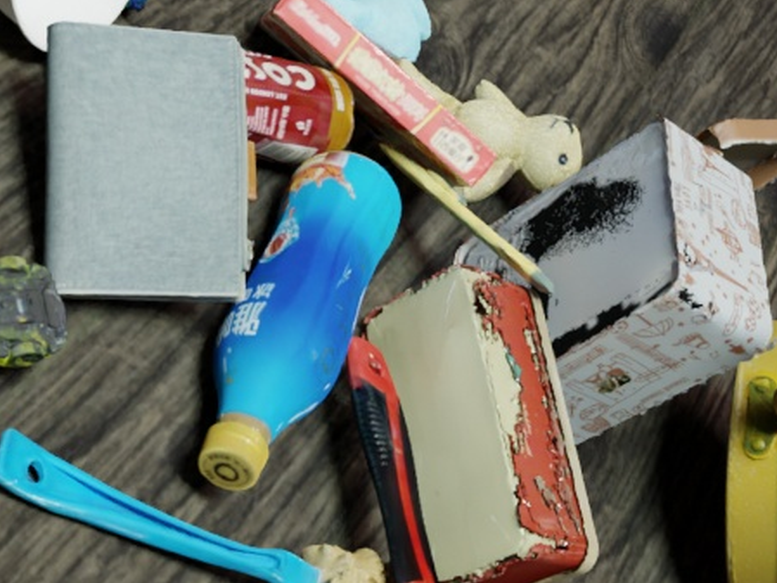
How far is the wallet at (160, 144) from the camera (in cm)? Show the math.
Endpoints: (147, 29), (147, 300)
True size ~ 13.1 cm
Apparent size = 300 - 29 = 271 px
Focal length ~ 1590 px
Distance = focal length * true size / apparent size = 1590 * 13.1 / 271 = 76.9 cm
